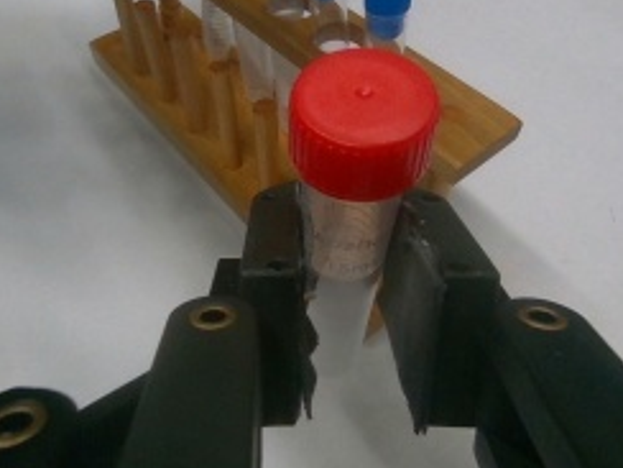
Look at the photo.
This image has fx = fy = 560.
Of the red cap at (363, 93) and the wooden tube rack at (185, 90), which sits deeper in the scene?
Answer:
The wooden tube rack
